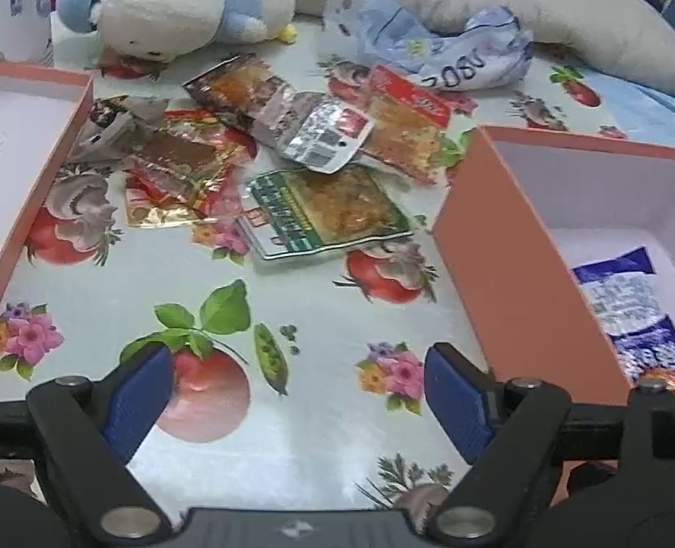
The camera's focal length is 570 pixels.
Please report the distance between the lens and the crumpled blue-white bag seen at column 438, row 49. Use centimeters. About 67.5 cm
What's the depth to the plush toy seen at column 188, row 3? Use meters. About 0.504 m
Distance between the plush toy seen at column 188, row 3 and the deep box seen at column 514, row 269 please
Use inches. About 15.6 in
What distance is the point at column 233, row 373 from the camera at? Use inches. About 14.6 in
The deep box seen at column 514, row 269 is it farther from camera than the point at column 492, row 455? Yes
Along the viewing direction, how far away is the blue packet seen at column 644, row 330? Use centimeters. About 43.3 cm
